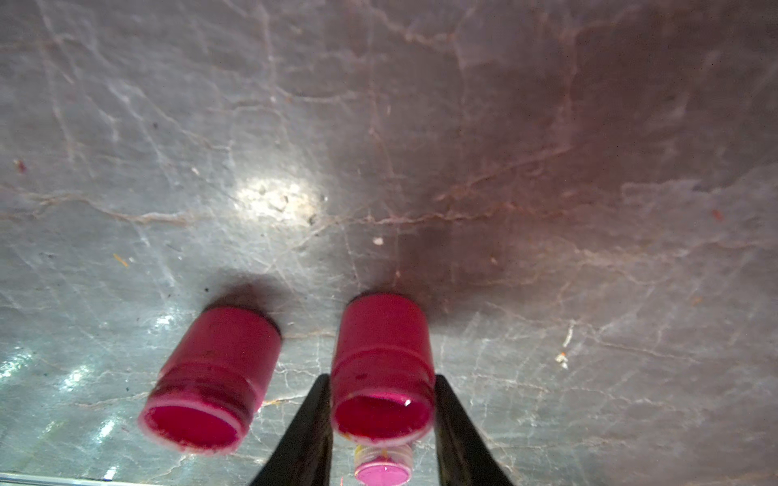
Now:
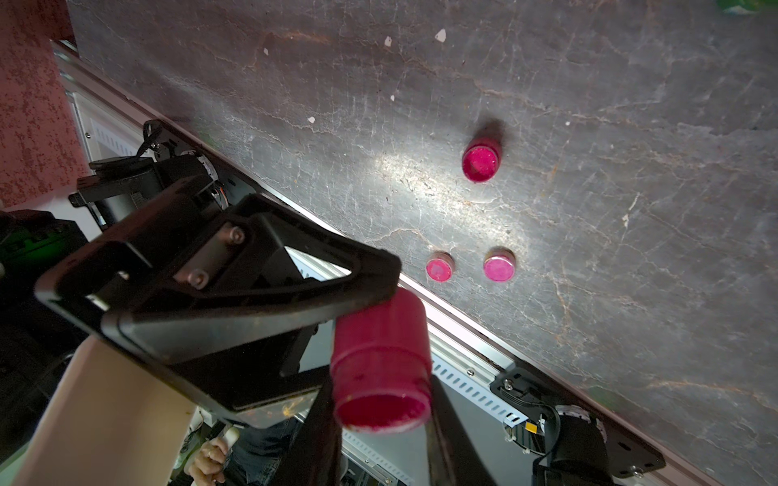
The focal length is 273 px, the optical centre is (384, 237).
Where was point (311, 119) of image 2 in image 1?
out of view
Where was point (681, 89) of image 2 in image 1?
[614, 106]
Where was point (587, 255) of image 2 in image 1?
[516, 413]
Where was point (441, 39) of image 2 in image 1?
out of view
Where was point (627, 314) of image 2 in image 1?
[599, 452]
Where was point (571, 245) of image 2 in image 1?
[484, 409]
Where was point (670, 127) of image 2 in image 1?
[607, 198]
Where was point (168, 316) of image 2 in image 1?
moved
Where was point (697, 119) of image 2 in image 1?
[662, 167]
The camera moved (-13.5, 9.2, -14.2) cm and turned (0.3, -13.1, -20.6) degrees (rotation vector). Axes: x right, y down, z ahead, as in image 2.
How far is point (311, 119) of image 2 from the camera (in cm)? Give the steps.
Match in image 1: out of view, so can't triangulate
Depth by eye ≈ 31.5 cm
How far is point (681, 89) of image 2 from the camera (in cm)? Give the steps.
Match in image 1: (614, 106)
Lens distortion: small, but non-square pixels can throw off triangulation
Depth by eye ≈ 19.2 cm
